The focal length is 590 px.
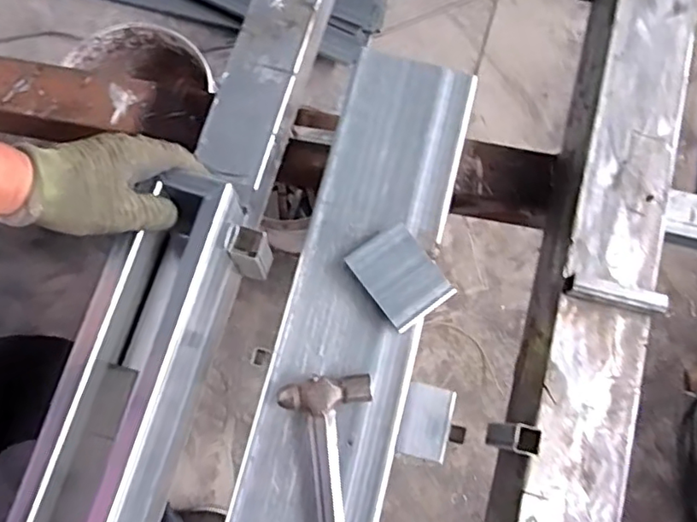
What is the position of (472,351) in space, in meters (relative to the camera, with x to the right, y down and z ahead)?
(0.283, 0.207, 1.339)

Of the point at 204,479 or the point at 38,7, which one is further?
the point at 38,7

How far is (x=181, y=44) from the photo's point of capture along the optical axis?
3.688ft

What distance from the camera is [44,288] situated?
1.344 m

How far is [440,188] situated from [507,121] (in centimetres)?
83.5

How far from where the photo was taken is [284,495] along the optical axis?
58.8 centimetres

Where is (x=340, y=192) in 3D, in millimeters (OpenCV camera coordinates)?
(-9, -79, 673)

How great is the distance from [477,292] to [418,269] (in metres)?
0.769

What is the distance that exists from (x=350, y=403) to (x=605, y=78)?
46.8 cm

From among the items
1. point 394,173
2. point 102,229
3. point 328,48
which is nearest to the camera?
point 102,229

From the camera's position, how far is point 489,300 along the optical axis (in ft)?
4.449

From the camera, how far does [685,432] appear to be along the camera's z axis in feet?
4.210

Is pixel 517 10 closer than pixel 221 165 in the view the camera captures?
No

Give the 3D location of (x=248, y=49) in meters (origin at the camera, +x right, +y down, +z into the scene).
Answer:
(-0.116, -0.245, 0.682)

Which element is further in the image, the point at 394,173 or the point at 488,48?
the point at 488,48

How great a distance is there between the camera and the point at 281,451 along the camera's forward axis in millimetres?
598

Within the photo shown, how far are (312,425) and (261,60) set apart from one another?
0.411 m

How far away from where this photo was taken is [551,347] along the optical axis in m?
0.602

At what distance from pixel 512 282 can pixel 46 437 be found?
111.3cm

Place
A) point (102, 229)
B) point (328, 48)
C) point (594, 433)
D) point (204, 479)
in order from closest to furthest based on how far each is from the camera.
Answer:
point (102, 229)
point (594, 433)
point (204, 479)
point (328, 48)

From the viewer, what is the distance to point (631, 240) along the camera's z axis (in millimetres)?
638

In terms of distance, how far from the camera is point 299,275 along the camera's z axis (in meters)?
0.645

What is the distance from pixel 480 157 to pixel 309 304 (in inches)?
12.05
